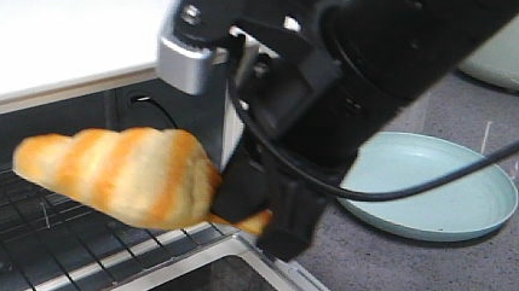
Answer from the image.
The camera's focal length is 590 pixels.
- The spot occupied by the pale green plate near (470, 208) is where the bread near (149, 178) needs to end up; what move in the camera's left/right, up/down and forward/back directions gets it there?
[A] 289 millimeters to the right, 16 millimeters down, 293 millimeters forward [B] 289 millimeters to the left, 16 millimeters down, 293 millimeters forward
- A
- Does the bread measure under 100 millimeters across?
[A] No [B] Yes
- B
